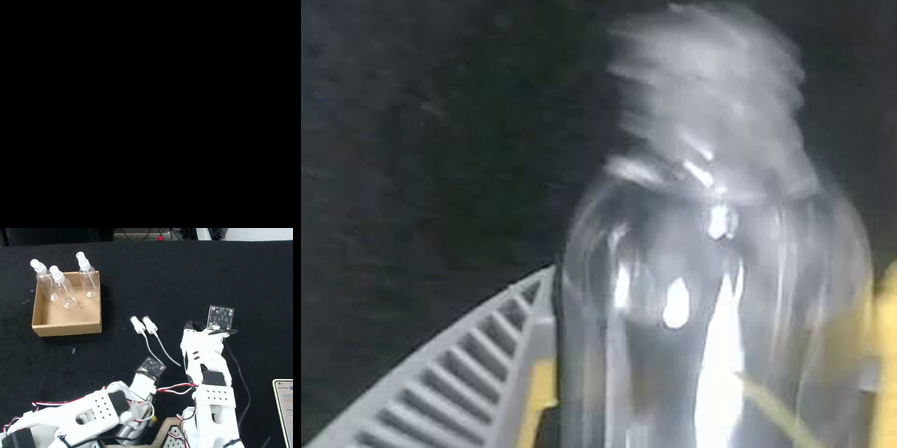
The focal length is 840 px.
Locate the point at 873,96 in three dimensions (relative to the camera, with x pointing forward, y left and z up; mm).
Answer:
(132, -44, 20)

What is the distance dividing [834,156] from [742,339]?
0.039 m

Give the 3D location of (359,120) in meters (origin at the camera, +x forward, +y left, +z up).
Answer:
(0.129, 0.036, 0.016)

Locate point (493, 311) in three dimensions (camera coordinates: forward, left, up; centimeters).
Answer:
(11.7, 1.4, -1.2)

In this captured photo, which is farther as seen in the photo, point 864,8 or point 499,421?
point 864,8

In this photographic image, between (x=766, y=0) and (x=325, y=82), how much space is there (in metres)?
0.067

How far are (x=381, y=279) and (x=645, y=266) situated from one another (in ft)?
0.150

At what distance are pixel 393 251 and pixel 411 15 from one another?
3.6cm

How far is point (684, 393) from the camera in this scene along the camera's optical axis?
114 mm

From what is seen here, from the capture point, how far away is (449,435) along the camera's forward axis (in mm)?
97

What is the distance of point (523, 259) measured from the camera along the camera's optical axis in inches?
5.42

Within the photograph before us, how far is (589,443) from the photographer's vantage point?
0.399 ft

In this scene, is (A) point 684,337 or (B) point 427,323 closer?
(A) point 684,337

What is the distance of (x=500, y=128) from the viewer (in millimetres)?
131

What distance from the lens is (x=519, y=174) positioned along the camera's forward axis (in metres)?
0.133

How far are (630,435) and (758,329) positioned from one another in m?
0.023

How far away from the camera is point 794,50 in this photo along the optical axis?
0.128 metres

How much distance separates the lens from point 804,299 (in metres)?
0.114

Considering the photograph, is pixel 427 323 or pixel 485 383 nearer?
pixel 485 383

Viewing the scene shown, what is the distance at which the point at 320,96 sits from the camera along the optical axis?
5.02 inches

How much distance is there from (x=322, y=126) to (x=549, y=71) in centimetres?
3.4
